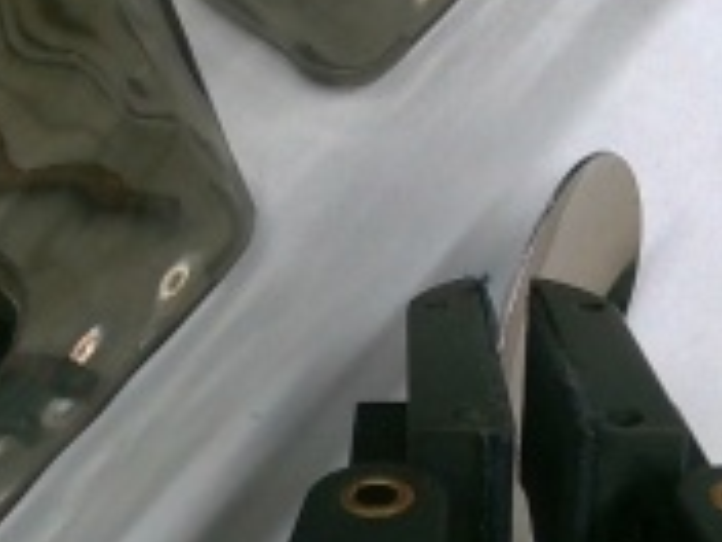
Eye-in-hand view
Q1. what is distance of the spot at pixel <116, 383> to the camera
Answer in m. No need to be exact.
A1. 0.13 m

Q2. Can you tell how far the spot at pixel <354, 18> is from the camera, in m? No need to be exact.
A2. 0.13 m

Q3. What's the depth to the spot at pixel <297, 248>, in m? No need to be exact.
A3. 0.14 m

Q4. What is the Euclidean distance between the spot at pixel <707, 133> and the spot at pixel <297, 248>, in m? No need to be exact.
A4. 0.07 m

Q5. Give me the range from the camera to the spot at pixel <707, 133>. Answer in m. No need to be exact.
A5. 0.14 m

Q6. Range to the spot at pixel <678, 104>, in m? No need to be exact.
A6. 0.14 m

